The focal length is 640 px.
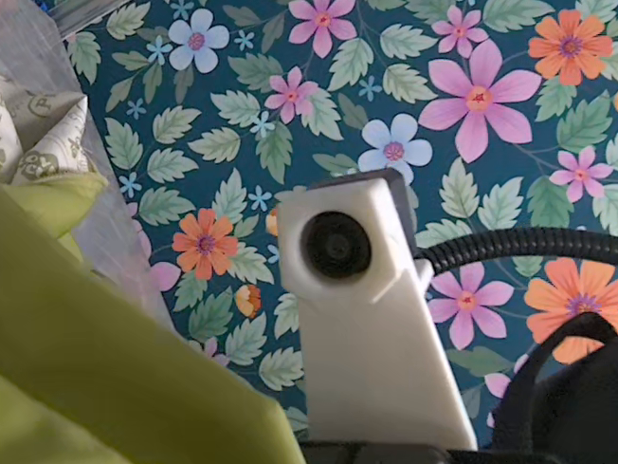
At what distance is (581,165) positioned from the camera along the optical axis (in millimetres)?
811

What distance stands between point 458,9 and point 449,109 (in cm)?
11.9

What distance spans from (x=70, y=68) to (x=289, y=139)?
12.02 inches

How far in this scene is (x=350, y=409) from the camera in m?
0.203

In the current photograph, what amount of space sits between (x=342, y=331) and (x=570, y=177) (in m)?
0.683

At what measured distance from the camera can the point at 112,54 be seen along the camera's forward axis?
0.867 metres

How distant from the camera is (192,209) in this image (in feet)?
2.784

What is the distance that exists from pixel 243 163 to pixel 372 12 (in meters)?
0.250

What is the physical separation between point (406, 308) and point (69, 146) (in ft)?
0.953

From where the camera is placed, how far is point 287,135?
2.764 feet

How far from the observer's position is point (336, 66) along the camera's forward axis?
2.773 ft

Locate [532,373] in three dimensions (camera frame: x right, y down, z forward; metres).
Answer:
(0.079, 0.048, 0.262)

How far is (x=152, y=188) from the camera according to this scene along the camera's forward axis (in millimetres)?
852

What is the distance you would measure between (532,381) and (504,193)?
58.6 centimetres

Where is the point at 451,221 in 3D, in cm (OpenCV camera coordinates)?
(16.2, -1.5, 82.4)

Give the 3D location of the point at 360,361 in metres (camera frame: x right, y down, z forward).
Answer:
(0.013, 0.036, 0.199)

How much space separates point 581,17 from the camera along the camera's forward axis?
2.681 feet

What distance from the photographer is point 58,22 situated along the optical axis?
0.844 meters
